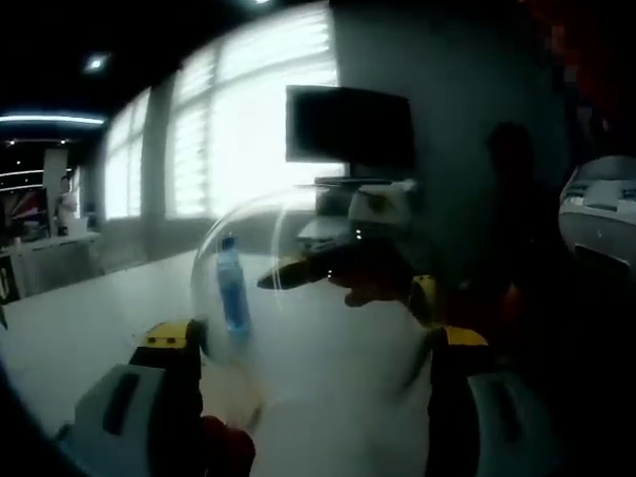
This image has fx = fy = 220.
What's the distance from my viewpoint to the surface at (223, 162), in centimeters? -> 158.9 centimeters or so.
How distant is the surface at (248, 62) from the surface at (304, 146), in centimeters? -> approx 133.7 centimeters
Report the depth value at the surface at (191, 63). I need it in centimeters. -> Somewhere near 158.1 centimeters.
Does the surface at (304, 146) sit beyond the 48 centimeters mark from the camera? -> yes
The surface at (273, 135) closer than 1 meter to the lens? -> no
